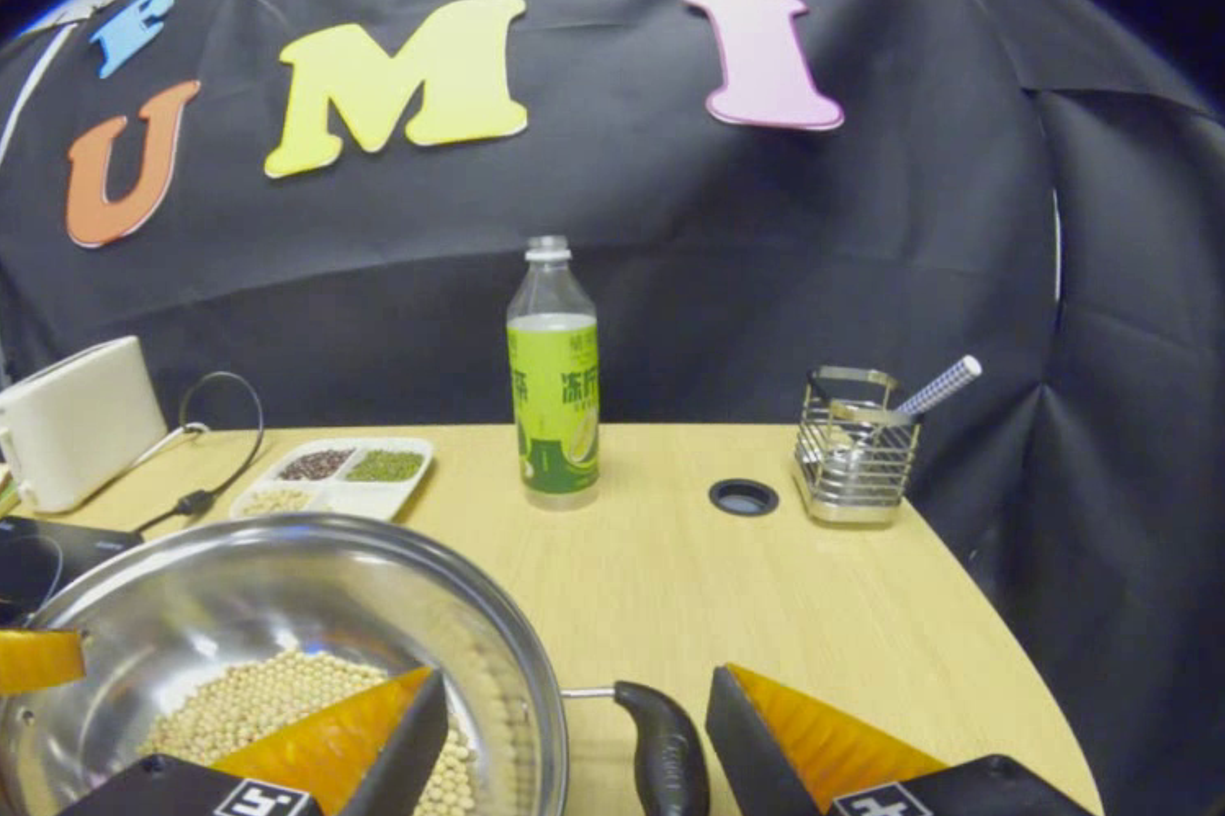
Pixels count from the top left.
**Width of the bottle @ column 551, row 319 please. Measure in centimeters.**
5.8

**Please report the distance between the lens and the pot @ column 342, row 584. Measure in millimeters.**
245

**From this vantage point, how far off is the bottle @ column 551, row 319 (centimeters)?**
33.2

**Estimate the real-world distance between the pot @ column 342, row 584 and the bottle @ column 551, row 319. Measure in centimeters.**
22.5

